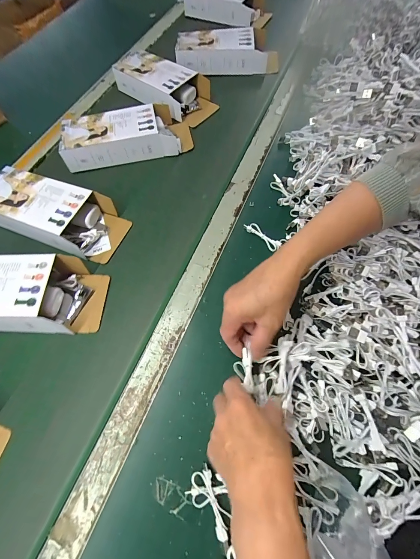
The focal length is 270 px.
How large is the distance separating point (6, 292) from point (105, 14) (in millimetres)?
1359

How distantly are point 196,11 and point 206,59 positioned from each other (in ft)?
1.031

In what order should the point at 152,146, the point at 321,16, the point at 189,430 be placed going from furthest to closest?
the point at 321,16, the point at 152,146, the point at 189,430

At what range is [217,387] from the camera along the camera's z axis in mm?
344

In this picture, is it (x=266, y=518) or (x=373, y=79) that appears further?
(x=373, y=79)

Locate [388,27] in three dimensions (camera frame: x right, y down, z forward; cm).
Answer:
(38.3, -54.1, 57.7)

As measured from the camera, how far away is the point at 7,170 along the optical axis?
19.21 inches

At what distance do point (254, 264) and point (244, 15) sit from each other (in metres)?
0.803

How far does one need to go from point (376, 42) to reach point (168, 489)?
2.612ft

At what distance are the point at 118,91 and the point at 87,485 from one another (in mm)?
795

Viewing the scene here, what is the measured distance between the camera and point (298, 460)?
0.991ft

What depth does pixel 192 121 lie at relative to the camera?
0.595 metres

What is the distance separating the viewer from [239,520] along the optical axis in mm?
201

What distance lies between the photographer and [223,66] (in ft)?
2.163

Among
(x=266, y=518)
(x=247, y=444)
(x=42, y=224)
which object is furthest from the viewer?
(x=42, y=224)

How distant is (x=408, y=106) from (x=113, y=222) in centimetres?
50.0

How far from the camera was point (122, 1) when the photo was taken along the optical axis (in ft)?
3.406

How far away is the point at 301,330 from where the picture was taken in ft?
1.182

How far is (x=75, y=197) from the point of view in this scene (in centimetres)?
45.1

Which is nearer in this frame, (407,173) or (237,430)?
(237,430)

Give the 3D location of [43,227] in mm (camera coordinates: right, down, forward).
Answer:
(-266, -83, 429)

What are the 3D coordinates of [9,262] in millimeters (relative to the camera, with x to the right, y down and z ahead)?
(-297, -26, 399)

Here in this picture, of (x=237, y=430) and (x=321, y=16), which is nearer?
(x=237, y=430)
